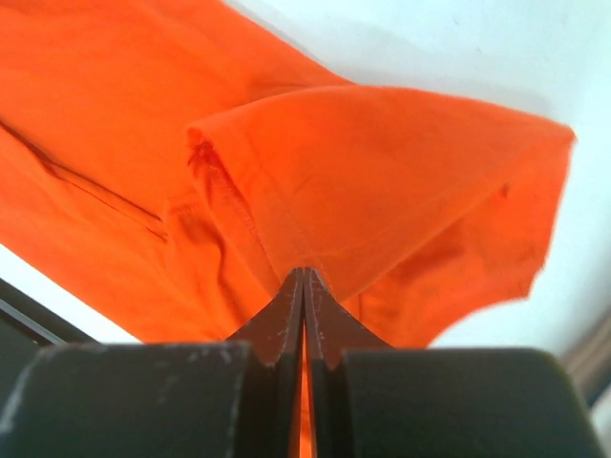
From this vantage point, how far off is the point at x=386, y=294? It's 0.271 m away.
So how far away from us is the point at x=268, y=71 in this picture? It's about 0.268 m away.
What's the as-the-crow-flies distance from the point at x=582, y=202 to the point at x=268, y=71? approx 0.237 m
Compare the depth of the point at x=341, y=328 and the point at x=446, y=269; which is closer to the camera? The closer one is the point at x=341, y=328.
